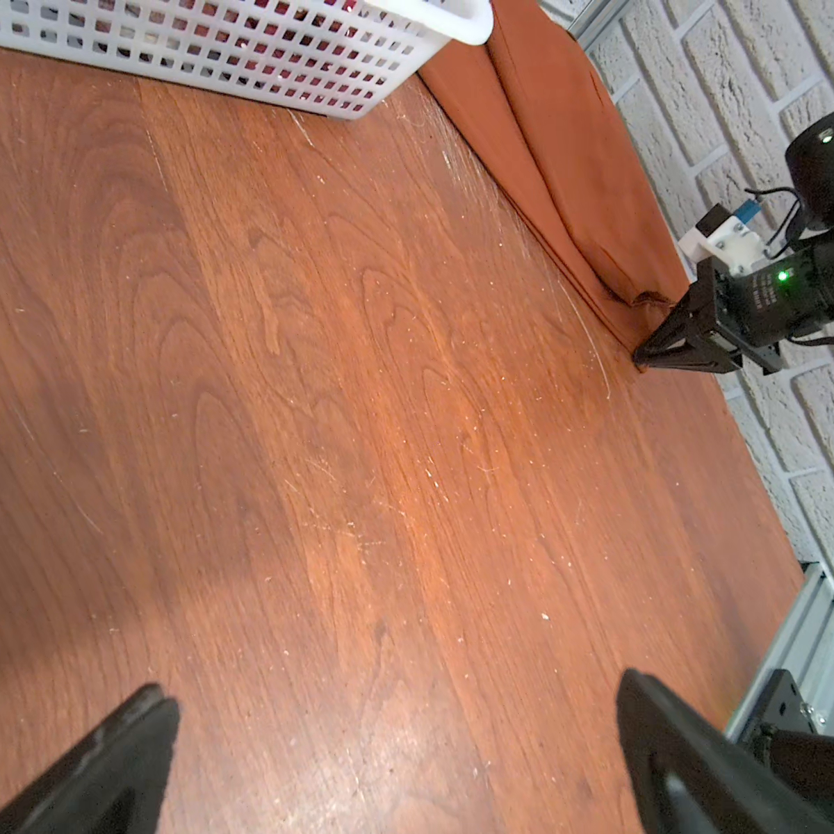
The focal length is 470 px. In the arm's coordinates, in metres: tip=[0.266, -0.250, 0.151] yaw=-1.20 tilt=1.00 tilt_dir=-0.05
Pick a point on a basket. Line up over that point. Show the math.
Basket: pixel (322, 56)
Spot straight below the gripper: (233, 666)
Gap right in the image ≈ -0.005 m (measured in the arm's xy plane; from this camera angle, the point appears right of the landing spot)
Gap up in the image ≈ 0.298 m
Image right, in the arm's axes = (cos(yaw), sin(yaw)) = (cos(-1.20), sin(-1.20)) = (0.362, -0.932)
Image up, in the arm's axes = (-sin(yaw), cos(yaw)) = (0.932, 0.362)
Move = gap right · image right + gap up · image up = -0.005 · (0.362, -0.932) + 0.298 · (0.932, 0.362) = (0.276, 0.113) m
Goal = tip + move = (0.266, -0.250) + (0.276, 0.113) = (0.542, -0.137) m
Length of the move = √(0.276² + 0.113²) = 0.298 m
Already lined up (within 0.02 m)? 0.298 ≥ 0.02, so no
